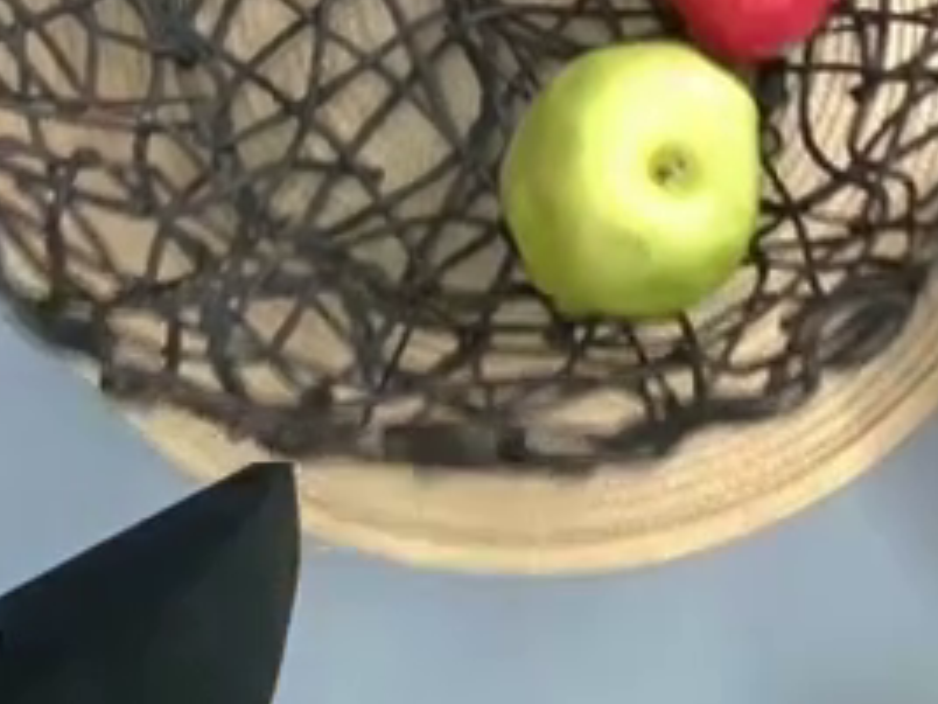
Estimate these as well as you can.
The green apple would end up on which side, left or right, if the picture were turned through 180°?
Left
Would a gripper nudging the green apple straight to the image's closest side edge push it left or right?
Right
